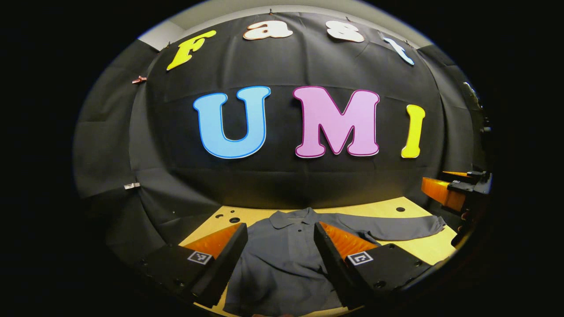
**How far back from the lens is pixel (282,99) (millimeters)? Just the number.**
462

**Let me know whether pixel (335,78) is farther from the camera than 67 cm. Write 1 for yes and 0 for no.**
0

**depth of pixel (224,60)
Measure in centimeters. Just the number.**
42.6

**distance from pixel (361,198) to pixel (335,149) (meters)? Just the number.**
0.329

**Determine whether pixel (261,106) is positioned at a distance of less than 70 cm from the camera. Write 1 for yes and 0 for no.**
1

